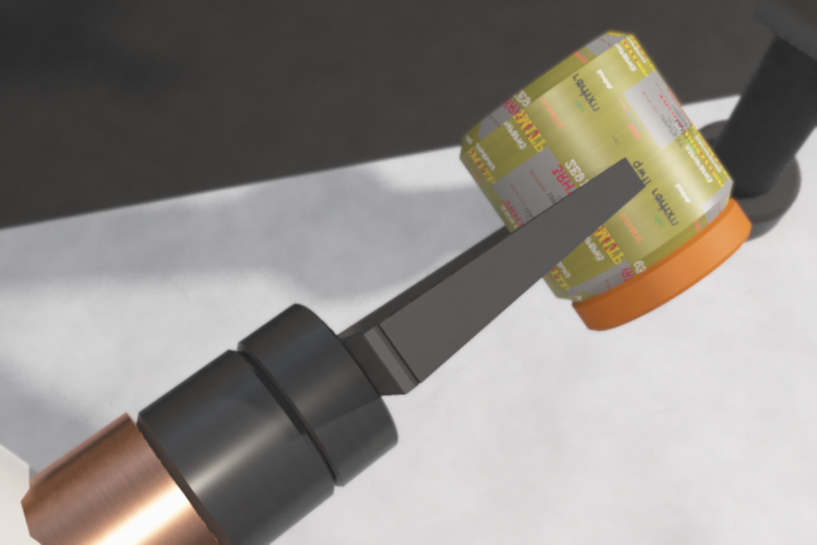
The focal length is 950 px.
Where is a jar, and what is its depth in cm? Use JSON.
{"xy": [585, 140], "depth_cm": 34.0}
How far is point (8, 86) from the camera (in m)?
1.61
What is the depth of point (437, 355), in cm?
29.3
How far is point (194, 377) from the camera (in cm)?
32.2
